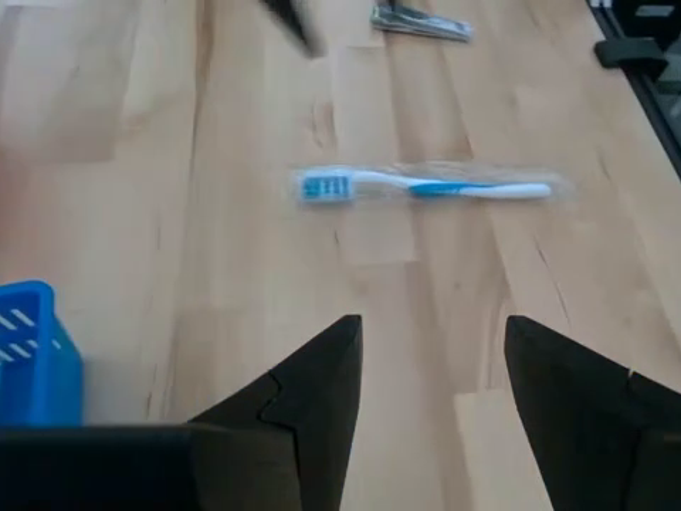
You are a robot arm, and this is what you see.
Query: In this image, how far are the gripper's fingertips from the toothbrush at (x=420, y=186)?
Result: 19.4 centimeters.
